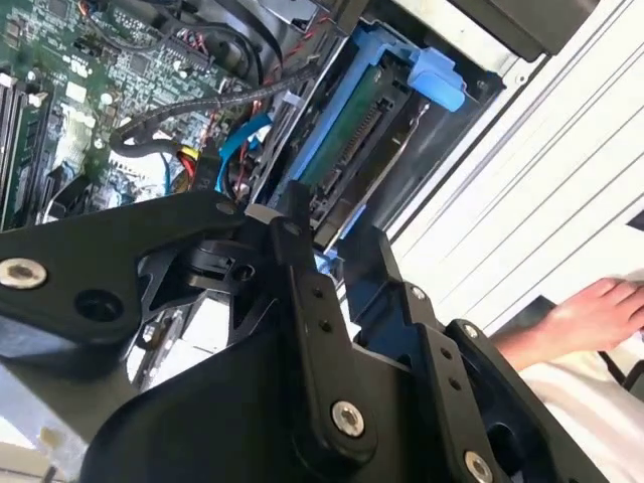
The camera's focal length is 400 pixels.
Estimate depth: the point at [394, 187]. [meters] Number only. 0.226
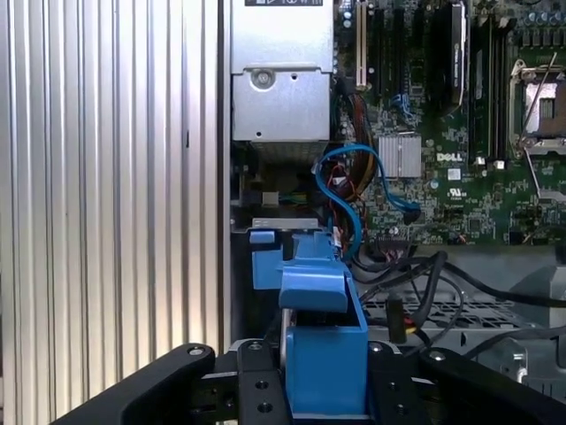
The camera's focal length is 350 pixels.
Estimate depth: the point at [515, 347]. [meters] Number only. 0.237
